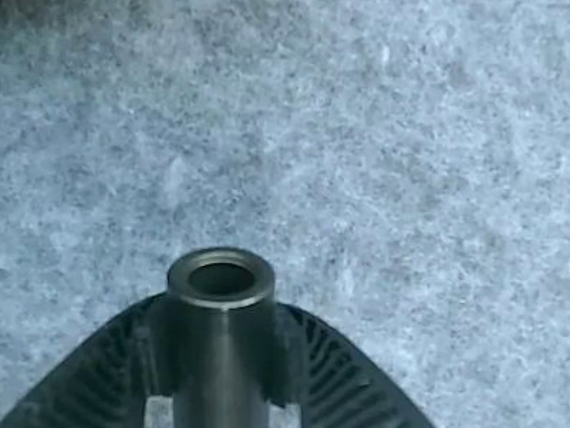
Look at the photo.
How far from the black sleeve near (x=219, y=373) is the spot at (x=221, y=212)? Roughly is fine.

Roughly 4 cm in a straight line.

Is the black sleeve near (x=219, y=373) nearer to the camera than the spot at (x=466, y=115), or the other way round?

Closer: the black sleeve near (x=219, y=373)

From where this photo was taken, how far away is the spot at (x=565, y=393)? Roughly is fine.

Roughly 14 cm.

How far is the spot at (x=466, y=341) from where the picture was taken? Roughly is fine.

It's roughly 14 cm from the lens.

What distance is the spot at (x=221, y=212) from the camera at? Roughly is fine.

It's about 14 cm away.

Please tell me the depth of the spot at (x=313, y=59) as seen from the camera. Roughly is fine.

Depth: 14 cm.

